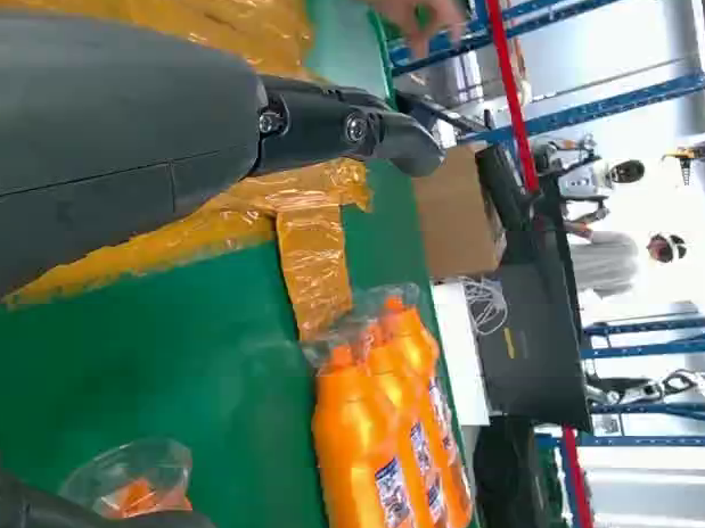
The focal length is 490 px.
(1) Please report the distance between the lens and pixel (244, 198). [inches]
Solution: Estimated at 15.4 in.
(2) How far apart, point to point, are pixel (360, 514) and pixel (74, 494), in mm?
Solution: About 231 mm apart.
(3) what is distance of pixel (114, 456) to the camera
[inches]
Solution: Approximately 9.5 in.
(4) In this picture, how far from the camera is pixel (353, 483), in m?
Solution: Close to 0.386 m.
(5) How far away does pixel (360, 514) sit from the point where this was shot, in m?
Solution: I'd say 0.381 m.
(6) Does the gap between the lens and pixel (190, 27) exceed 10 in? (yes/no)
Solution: Yes.
